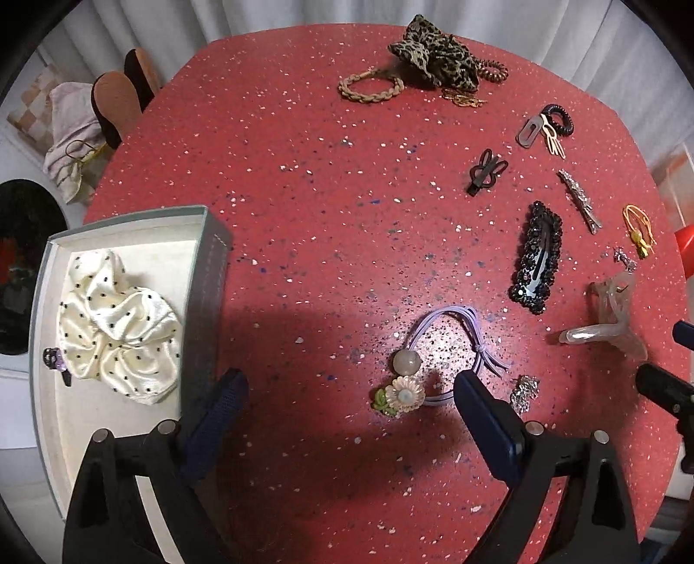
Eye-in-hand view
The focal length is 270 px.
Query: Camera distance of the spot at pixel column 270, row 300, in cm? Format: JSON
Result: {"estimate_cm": 14.3}
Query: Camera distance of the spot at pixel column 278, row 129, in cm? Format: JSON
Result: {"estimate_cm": 17.4}
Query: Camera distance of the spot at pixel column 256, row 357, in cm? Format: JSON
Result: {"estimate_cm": 13.6}
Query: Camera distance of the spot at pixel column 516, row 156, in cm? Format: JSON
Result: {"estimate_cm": 16.7}
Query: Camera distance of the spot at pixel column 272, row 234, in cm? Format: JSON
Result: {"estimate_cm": 15.2}
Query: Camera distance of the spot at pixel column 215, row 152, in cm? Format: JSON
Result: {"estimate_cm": 17.2}
